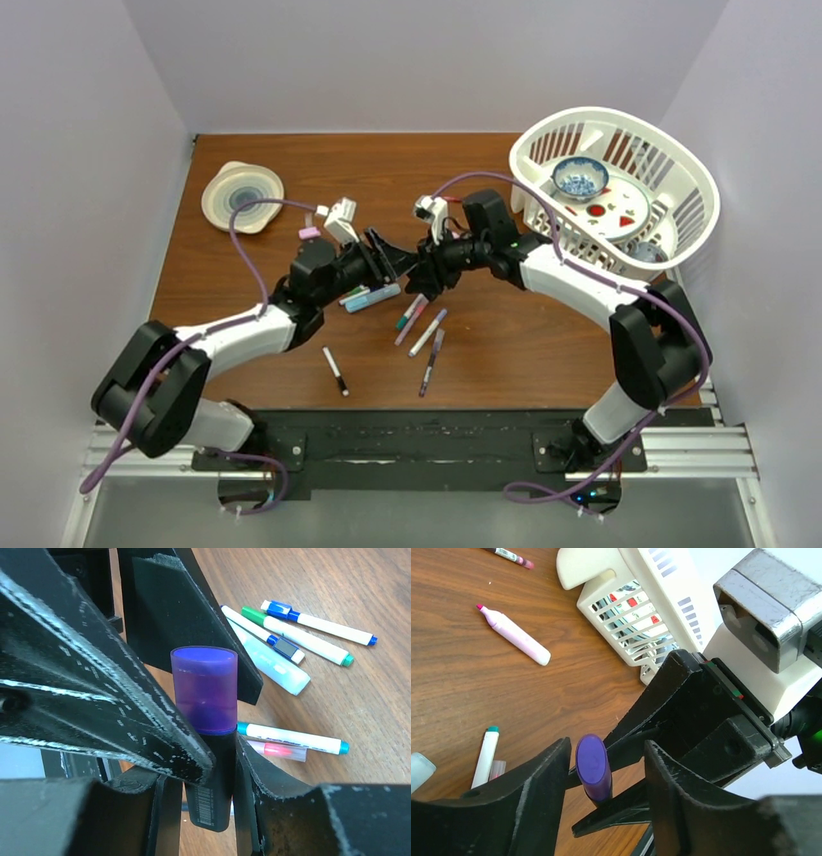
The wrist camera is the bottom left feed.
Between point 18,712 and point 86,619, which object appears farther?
point 18,712

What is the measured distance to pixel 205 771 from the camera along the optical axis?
78 mm

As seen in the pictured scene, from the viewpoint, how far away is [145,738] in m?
0.08

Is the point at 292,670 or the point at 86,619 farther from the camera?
the point at 292,670

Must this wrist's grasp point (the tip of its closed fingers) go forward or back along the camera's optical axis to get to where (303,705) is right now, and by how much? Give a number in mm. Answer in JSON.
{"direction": "forward", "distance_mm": 95}

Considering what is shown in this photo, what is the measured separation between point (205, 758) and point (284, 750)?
0.18 metres

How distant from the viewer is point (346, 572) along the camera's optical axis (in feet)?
0.79

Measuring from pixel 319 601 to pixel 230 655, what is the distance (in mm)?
200

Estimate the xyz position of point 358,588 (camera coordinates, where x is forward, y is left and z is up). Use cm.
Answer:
(23.3, -13.8, 11.0)

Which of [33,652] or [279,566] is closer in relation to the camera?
[33,652]

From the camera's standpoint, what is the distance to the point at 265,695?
262 mm

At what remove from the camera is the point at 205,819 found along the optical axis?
0.13 m

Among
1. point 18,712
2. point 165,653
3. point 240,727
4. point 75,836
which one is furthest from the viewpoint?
point 240,727

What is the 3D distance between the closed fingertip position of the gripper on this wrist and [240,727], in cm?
11.6

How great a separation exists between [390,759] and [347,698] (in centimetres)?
6.1

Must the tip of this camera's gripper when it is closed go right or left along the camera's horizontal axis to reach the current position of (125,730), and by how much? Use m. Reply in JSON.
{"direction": "left", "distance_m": 0.025}

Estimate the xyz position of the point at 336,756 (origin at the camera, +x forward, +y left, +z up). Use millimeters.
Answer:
(228, -115, -46)

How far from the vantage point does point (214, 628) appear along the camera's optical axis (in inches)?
4.18

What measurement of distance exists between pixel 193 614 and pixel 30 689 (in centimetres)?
6.6

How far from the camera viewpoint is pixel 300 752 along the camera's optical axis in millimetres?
233

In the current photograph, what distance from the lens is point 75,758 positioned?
1.219ft

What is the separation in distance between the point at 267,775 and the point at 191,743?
29mm

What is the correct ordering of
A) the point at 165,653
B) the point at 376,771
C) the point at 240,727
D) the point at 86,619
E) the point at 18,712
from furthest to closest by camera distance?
1. the point at 240,727
2. the point at 376,771
3. the point at 165,653
4. the point at 18,712
5. the point at 86,619

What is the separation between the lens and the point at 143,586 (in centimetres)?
11.0

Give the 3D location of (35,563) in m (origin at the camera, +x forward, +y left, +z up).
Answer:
(0.057, 0.040, 0.033)

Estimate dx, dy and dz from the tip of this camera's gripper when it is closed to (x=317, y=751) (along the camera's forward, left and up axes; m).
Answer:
(0.086, -0.101, -0.024)

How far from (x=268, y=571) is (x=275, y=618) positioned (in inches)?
2.37
